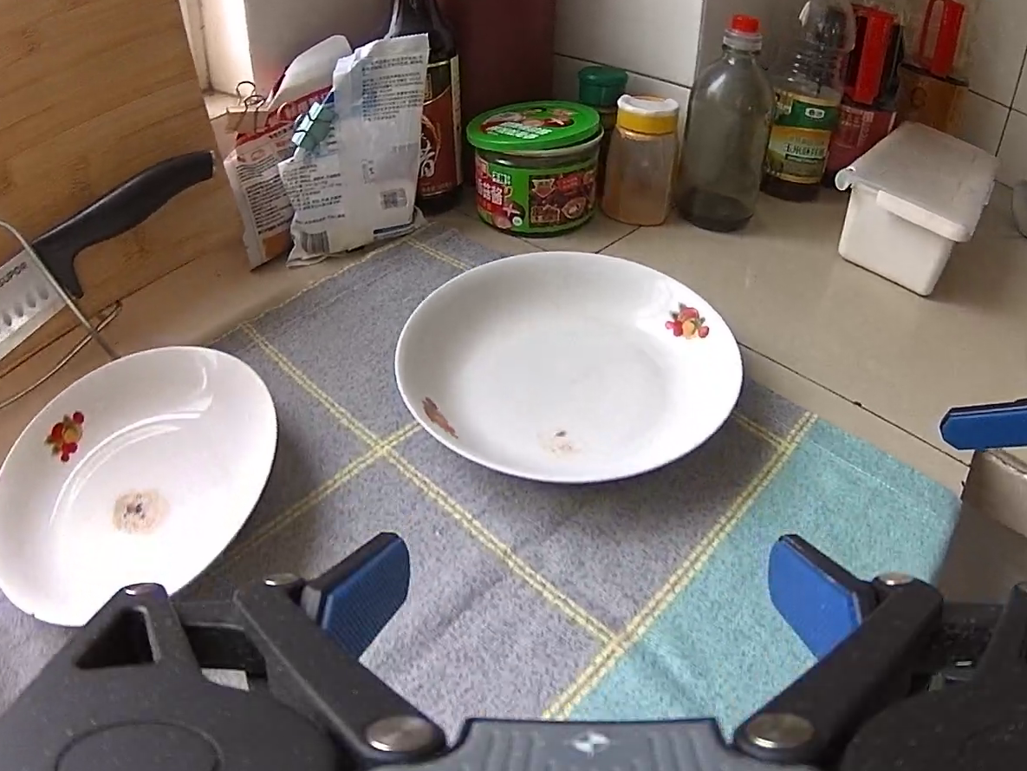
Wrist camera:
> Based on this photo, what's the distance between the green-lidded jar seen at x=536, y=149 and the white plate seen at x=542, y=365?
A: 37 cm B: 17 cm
B
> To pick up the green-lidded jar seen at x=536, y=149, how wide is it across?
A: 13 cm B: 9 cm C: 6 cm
B
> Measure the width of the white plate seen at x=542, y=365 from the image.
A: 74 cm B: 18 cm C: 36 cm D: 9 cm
B
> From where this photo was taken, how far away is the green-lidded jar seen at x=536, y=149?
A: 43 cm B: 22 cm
A
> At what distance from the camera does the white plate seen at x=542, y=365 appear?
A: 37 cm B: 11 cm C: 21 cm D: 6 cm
A
